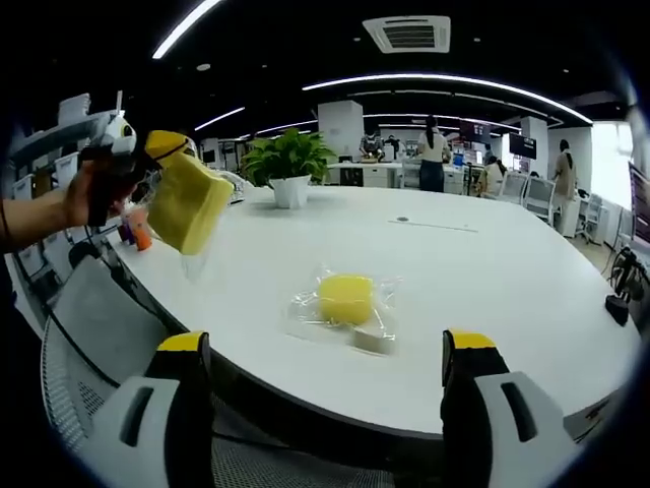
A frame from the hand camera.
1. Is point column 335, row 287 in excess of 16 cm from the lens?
yes
